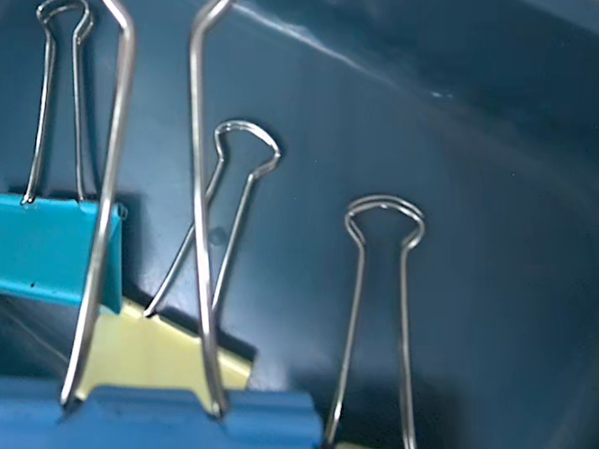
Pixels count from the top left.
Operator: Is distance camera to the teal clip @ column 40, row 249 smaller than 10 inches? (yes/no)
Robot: yes
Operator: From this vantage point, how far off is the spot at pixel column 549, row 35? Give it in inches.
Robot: 4.9 inches
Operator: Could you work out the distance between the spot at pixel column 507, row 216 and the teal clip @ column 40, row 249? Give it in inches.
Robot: 5.5 inches
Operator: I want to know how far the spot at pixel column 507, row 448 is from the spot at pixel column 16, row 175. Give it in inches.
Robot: 6.7 inches
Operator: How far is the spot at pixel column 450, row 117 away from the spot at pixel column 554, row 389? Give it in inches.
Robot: 3.0 inches
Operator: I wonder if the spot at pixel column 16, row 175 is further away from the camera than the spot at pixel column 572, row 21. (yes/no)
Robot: yes
